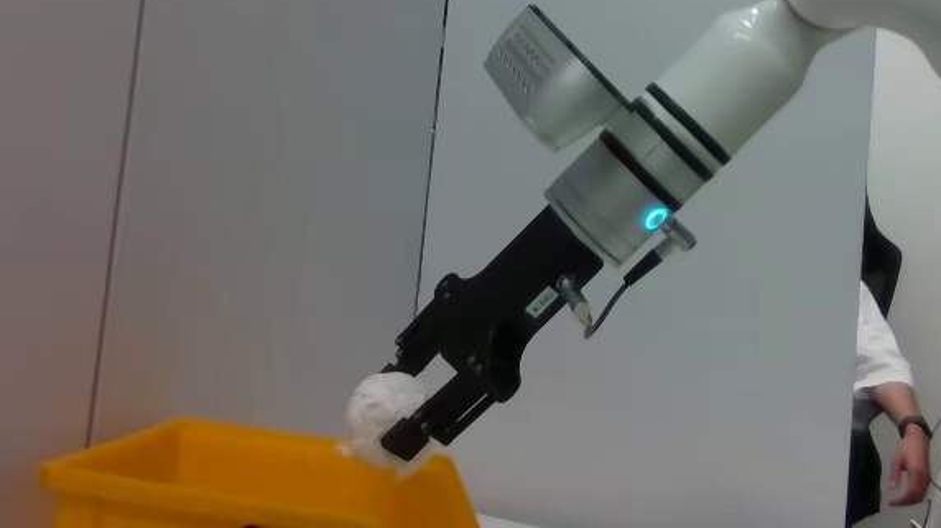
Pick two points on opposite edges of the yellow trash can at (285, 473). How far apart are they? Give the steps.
Physical size ≈ 22.9 cm
Endpoints: (41, 473), (456, 473)
Size in the image = 456 − 41 = 415 px
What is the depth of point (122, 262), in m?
0.60
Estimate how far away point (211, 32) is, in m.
0.66
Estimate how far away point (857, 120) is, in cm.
86.0
